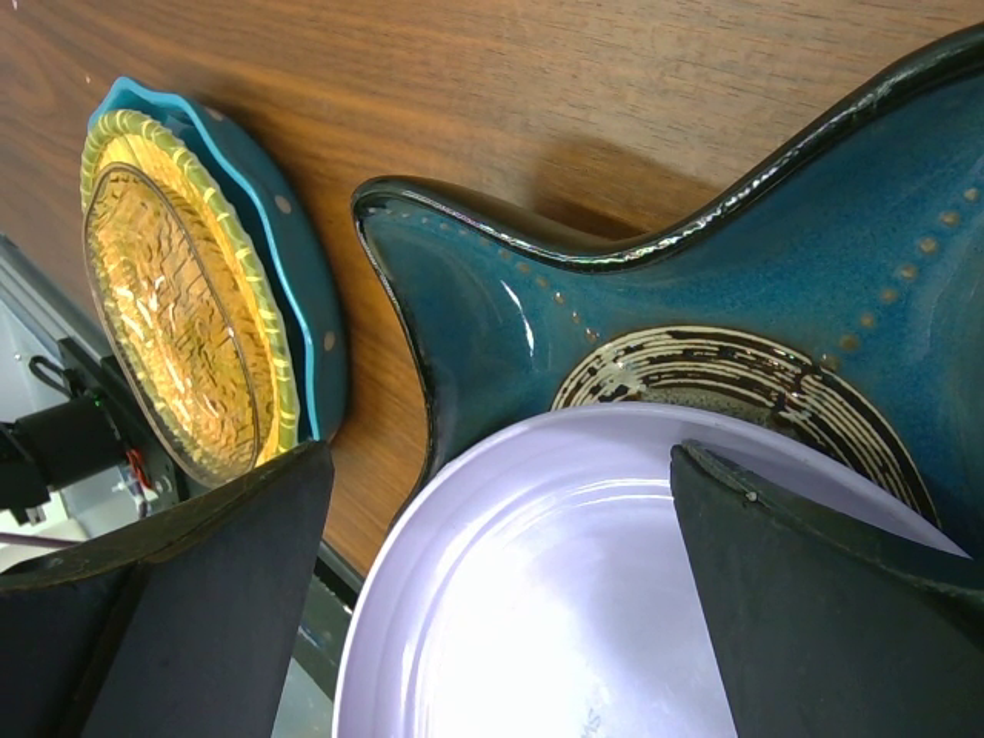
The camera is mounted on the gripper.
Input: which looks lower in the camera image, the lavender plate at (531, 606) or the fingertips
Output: the lavender plate at (531, 606)
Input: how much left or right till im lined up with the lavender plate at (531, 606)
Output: 1.0cm right
